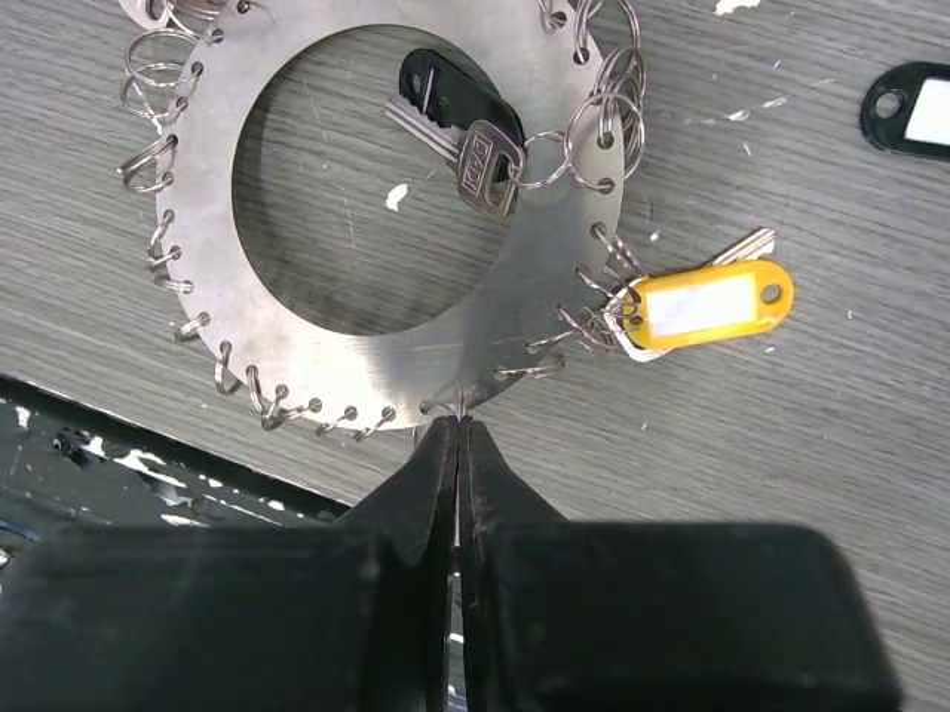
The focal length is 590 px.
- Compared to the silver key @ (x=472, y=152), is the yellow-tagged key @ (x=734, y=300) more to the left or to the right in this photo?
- Right
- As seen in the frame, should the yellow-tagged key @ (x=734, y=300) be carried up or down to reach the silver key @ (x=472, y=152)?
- Up
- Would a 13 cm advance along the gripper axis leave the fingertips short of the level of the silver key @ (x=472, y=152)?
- No
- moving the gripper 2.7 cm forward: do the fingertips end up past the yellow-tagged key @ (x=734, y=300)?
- No
